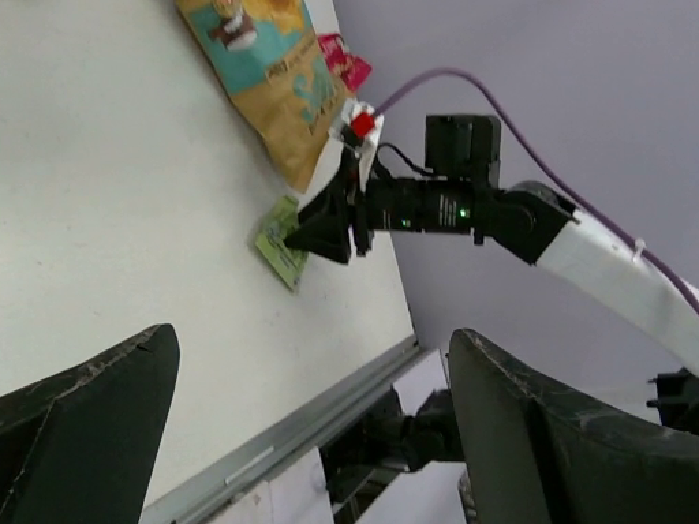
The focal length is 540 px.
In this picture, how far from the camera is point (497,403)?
0.104m.
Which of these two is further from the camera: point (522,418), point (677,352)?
Point (677,352).
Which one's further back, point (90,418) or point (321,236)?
Point (321,236).
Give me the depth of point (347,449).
0.643m.
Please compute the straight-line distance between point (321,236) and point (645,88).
0.499m.
